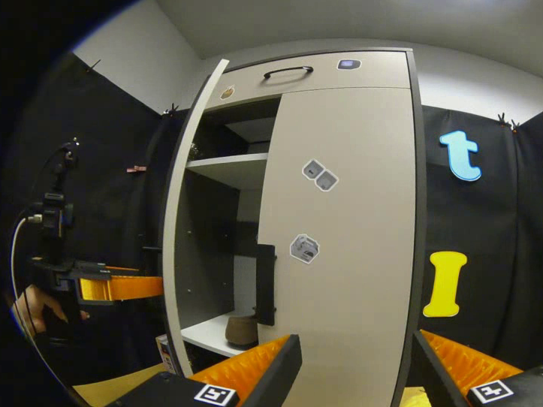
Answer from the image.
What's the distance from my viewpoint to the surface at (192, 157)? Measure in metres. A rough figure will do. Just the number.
0.57
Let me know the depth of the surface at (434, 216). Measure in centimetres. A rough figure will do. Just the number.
77
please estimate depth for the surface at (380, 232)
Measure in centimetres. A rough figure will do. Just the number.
31
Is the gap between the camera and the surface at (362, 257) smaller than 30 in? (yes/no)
Yes
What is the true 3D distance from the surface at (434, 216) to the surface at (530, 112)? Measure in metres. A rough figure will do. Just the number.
1.14
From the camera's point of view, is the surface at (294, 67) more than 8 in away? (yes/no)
Yes
